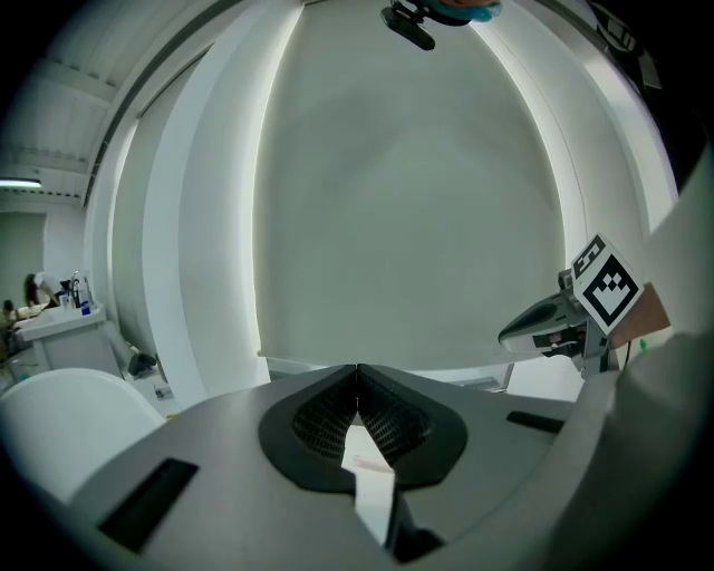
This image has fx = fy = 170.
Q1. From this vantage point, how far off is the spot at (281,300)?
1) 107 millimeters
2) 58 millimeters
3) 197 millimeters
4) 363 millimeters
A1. 4)

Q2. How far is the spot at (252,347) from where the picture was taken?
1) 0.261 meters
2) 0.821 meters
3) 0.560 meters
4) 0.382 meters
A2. 4)

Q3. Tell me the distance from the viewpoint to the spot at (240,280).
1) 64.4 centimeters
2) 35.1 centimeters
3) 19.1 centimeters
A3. 2)

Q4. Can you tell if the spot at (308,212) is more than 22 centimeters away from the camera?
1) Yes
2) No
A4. 1)

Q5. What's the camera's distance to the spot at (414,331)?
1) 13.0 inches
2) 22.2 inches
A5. 1)

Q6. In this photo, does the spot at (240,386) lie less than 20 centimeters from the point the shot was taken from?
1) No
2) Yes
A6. 1)

